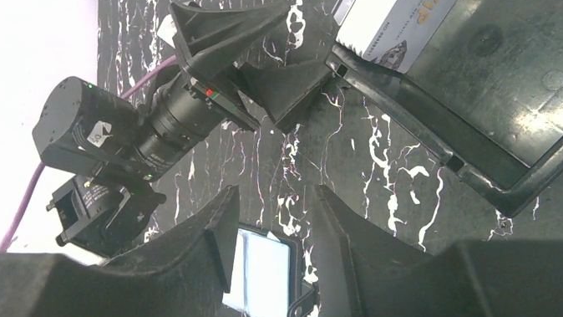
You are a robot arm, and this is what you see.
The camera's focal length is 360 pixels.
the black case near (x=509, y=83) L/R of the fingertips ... right
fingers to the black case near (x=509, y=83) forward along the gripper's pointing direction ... 9.5 centimeters
